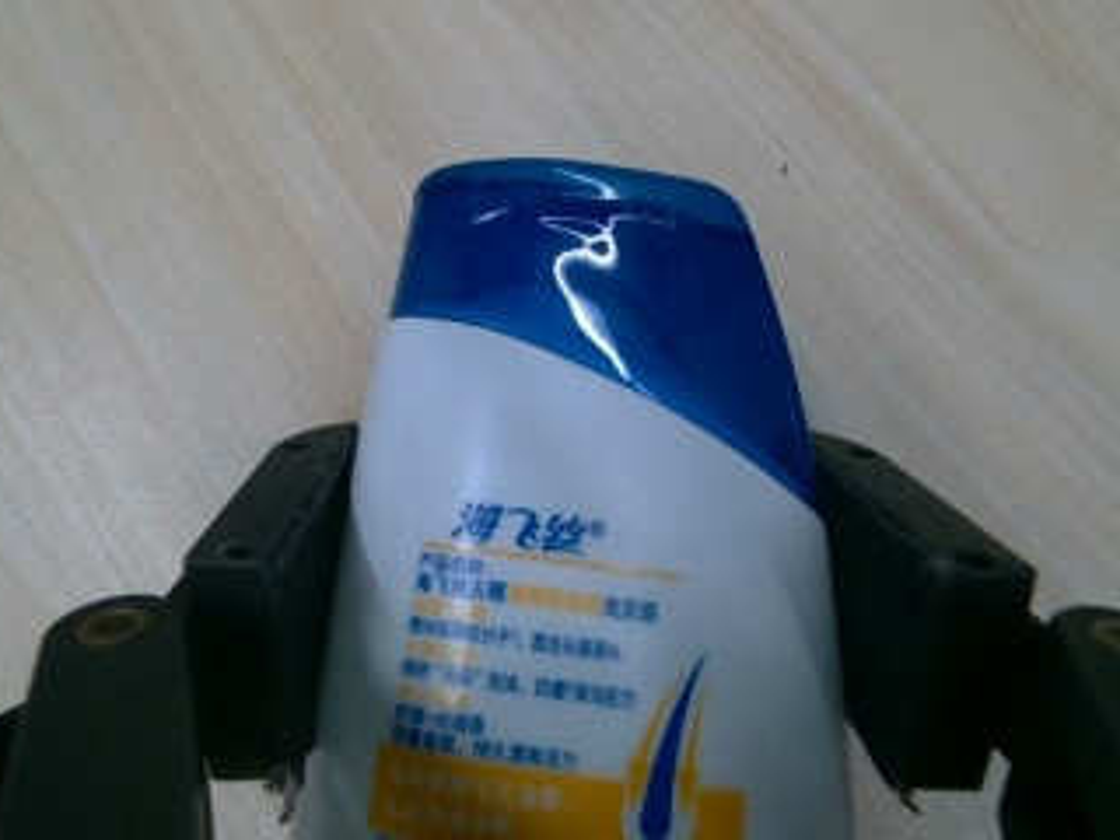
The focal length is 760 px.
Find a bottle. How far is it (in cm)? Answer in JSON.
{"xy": [582, 670], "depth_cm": 6.2}
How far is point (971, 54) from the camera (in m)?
0.128
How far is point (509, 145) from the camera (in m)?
0.125
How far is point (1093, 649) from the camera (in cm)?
6.1
